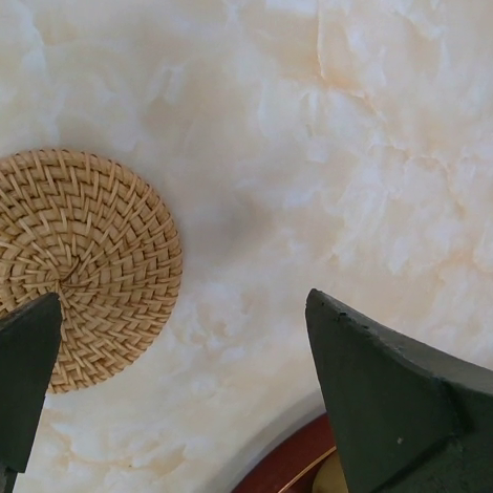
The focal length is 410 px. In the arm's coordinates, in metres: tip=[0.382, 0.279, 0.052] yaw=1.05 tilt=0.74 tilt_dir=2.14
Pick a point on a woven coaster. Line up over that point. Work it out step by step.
Woven coaster: at (65, 222)
Spot straight below the gripper: (162, 280)
Offset right in the image ≈ -0.037 m
Offset up in the image ≈ 0.027 m
Image right, in the arm's axes = (cos(yaw), sin(yaw)) = (cos(1.05), sin(1.05)) = (0.498, 0.867)
Image up, in the arm's axes = (-sin(yaw), cos(yaw)) = (-0.867, 0.498)
Move = offset right · image right + offset up · image up = -0.037 · (0.498, 0.867) + 0.027 · (-0.867, 0.498) = (-0.042, -0.019) m
Goal = tip + move = (0.382, 0.279) + (-0.042, -0.019) = (0.340, 0.260) m
Distance to move = √((-0.042)² + (-0.019)²) = 0.046 m
Lined up before moving (within 0.02 m)? 0.046 ≥ 0.02, so no
